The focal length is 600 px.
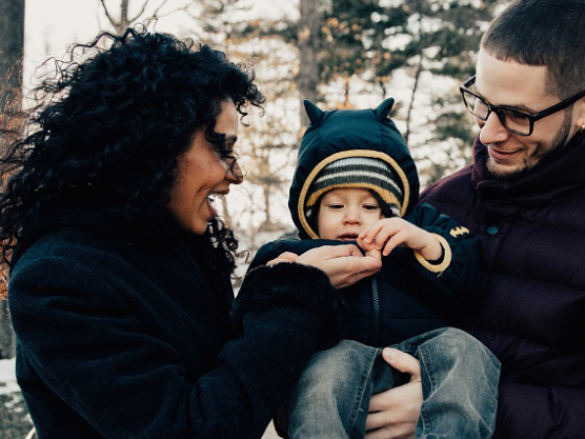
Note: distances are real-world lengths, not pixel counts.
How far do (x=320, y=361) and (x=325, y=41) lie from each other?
1800 cm

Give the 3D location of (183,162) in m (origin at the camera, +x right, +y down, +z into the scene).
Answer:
(-0.29, -0.15, 1.66)

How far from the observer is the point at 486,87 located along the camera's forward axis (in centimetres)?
171

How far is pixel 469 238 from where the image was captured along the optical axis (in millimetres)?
1795

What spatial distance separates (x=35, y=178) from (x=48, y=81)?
0.35 metres

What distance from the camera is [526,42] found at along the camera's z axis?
1631 millimetres

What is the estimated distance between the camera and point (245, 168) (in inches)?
85.4

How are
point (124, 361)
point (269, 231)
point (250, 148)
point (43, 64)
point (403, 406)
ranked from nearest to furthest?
1. point (124, 361)
2. point (403, 406)
3. point (43, 64)
4. point (250, 148)
5. point (269, 231)

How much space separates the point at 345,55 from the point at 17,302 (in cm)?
1930

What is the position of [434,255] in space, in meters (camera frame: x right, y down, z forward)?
(0.41, 0.10, 1.71)

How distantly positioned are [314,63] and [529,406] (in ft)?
30.8

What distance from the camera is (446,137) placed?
70.2 ft

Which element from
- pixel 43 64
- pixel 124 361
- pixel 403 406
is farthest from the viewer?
pixel 43 64

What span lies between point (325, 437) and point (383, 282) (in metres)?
0.58

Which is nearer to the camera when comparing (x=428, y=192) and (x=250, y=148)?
(x=428, y=192)

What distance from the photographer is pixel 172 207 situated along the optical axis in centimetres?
169

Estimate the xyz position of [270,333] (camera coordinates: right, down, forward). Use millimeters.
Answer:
(-50, 270, 1433)

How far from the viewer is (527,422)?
1.42 m

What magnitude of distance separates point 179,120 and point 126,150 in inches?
6.2

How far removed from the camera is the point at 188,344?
1.57 metres

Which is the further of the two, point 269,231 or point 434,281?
point 269,231

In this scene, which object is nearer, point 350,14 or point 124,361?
point 124,361

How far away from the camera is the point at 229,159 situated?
1739 millimetres
